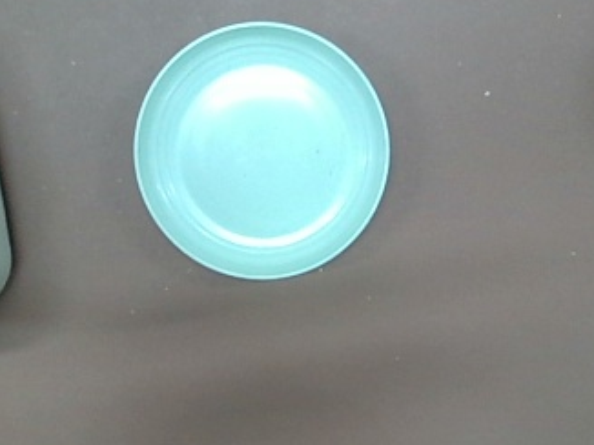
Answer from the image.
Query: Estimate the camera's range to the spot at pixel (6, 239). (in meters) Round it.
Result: 0.56 meters.
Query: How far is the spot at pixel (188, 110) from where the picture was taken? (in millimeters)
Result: 560 millimeters.
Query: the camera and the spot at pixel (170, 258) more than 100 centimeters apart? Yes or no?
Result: No.
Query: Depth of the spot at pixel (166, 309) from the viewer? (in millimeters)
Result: 591 millimeters.
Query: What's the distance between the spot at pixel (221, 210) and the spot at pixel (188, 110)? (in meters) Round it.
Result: 0.08 meters.
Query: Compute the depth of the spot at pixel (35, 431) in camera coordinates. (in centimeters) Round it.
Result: 60 centimeters.
